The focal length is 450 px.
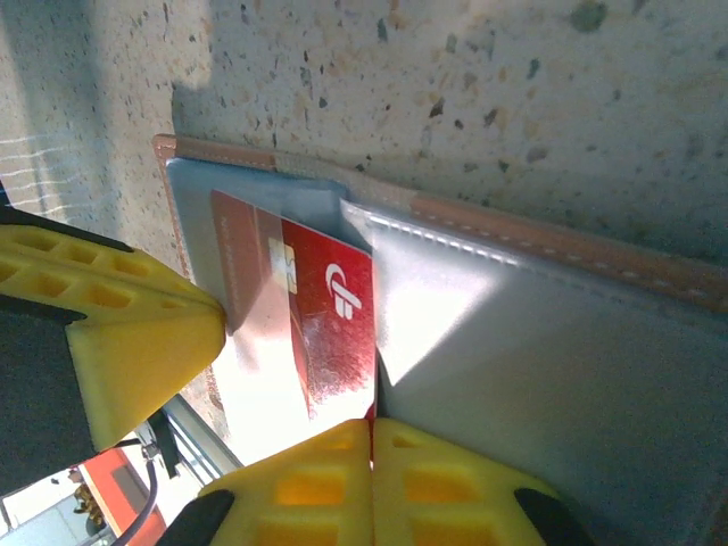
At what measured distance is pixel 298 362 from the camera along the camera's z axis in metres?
0.104

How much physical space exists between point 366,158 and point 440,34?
25mm

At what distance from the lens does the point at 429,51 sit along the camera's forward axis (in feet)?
0.211

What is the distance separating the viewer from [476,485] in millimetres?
66

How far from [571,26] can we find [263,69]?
0.063 metres

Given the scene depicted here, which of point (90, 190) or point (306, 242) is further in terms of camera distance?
point (90, 190)

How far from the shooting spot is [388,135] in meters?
0.075

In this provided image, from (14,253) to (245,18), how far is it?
78 mm

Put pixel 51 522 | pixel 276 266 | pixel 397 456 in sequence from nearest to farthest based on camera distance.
pixel 397 456
pixel 276 266
pixel 51 522

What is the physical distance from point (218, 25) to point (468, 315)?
84 mm

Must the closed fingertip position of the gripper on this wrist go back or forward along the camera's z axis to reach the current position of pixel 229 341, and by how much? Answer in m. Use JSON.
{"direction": "forward", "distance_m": 0.039}

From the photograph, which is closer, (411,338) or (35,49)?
(411,338)

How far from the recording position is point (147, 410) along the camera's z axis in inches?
4.33

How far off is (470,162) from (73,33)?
6.73 inches

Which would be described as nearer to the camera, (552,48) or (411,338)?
(552,48)

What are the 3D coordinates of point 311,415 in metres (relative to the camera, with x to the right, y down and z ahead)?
(-0.013, 0.034, 0.109)

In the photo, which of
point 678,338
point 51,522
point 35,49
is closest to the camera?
point 678,338

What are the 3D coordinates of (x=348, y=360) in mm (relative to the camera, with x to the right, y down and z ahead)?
(-3, 16, 89)

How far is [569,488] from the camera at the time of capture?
0.063 metres

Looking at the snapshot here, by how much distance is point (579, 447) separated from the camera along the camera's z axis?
0.197 feet

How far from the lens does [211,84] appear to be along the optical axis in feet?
0.357

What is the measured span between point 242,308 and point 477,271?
0.072m

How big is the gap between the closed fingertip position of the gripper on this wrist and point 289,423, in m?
0.035

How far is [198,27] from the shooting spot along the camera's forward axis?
10.4cm

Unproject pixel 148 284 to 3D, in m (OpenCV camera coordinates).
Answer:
(-0.058, 0.002, 0.118)

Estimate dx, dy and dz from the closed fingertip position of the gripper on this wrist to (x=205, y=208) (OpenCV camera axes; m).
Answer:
(-0.041, -0.052, 0.017)

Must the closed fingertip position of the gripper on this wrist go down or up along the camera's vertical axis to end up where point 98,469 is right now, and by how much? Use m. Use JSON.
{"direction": "down", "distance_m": 0.232}
